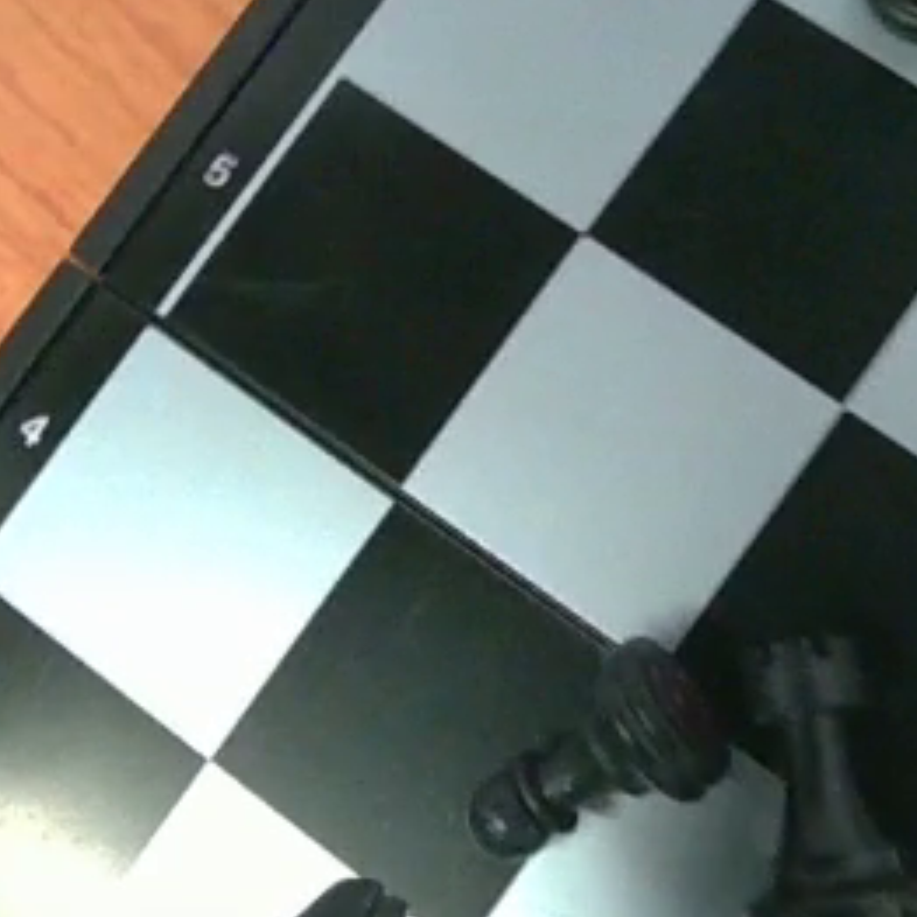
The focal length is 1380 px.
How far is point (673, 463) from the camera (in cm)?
13.5
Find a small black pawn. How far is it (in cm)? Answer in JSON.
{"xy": [649, 736], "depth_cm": 11.9}
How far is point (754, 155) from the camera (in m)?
0.139
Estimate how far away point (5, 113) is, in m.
0.165
